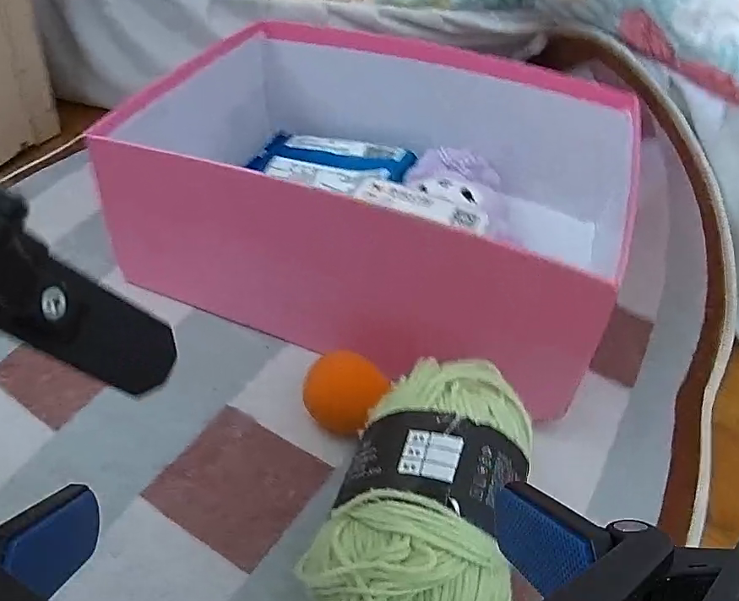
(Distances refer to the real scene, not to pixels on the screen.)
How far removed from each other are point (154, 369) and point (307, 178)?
321 mm

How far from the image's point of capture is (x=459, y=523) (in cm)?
20.2

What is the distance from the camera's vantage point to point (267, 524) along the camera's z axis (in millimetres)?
275

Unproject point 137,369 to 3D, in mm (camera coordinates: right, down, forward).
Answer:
(-53, 16, 136)

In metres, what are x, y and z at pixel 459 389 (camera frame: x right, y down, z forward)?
(0.036, 0.035, 0.248)

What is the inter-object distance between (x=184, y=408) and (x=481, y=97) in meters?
0.29

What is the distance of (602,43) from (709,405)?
251 mm

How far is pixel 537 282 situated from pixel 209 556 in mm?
187

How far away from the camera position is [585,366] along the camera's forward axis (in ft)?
0.90

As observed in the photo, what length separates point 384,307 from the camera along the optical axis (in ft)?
1.00

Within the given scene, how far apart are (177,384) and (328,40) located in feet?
0.89

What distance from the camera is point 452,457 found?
222 mm

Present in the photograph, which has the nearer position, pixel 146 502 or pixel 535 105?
pixel 146 502

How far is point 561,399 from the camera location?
0.29 m

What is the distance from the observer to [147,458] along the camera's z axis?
29.4cm

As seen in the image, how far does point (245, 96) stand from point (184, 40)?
4.69 inches

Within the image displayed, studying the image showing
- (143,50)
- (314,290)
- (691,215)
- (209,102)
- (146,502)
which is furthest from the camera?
(143,50)

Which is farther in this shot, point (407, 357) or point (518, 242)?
point (518, 242)

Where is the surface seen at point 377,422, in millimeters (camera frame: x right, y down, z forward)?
(3, 48, 249)

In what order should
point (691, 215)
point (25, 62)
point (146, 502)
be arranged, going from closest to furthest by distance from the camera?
point (146, 502) → point (691, 215) → point (25, 62)

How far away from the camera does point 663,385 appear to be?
1.158 feet

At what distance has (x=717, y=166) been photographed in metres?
0.36

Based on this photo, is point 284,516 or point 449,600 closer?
point 449,600
